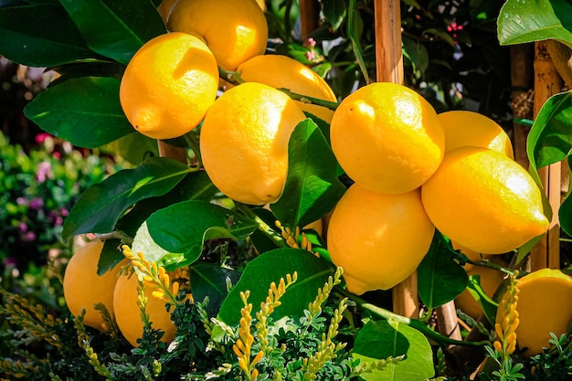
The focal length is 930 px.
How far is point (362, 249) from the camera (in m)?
0.574
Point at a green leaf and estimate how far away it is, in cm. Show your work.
Pixel: (121, 195)
Opposite edges: (63, 228), (180, 163)
Span in the image = sqrt((180 - 63)**2 + (228 - 163)**2) = 134 px
Real span ~ 9.5 cm
Distance = focal length * real span / span in the image = 930 * 9.5 / 134 = 65.9 cm
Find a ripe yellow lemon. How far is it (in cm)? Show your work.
Pixel: (484, 201)
Opposite edges: (431, 176), (545, 230)
Span in the image = sqrt((545 - 431)**2 + (230 - 176)**2) = 126 px
Real span ~ 7.5 cm
Distance = focal length * real span / span in the image = 930 * 7.5 / 126 = 55.4 cm
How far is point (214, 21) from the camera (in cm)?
64.6
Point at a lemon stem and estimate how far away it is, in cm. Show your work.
Pixel: (407, 321)
Opposite edges: (335, 290), (489, 344)
Span in the image = sqrt((489 - 335)**2 + (344 - 290)**2) = 163 px
Real span ~ 10.7 cm
Distance = focal length * real span / span in the image = 930 * 10.7 / 163 = 61.0 cm
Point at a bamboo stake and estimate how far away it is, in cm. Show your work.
Pixel: (552, 171)
Opposite edges: (545, 41), (550, 266)
Span in the image = sqrt((550 - 545)**2 + (266 - 41)**2) = 225 px
Real span ~ 15.9 cm
Distance = focal length * real span / span in the image = 930 * 15.9 / 225 = 65.7 cm
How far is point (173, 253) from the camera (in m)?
0.589
